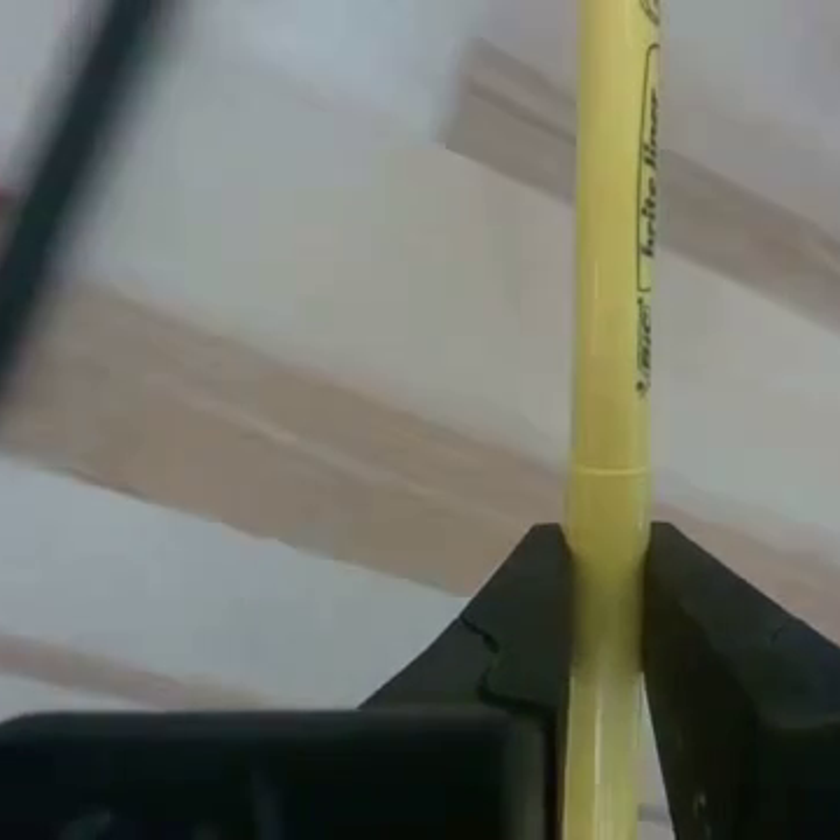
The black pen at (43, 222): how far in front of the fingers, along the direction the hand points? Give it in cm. about 4.8 centimetres
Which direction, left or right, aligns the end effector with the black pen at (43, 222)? left
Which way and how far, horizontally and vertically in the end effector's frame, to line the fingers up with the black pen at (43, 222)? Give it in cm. left: 10.0 centimetres, up: 4.2 centimetres
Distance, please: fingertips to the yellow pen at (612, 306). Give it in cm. about 3.8 centimetres
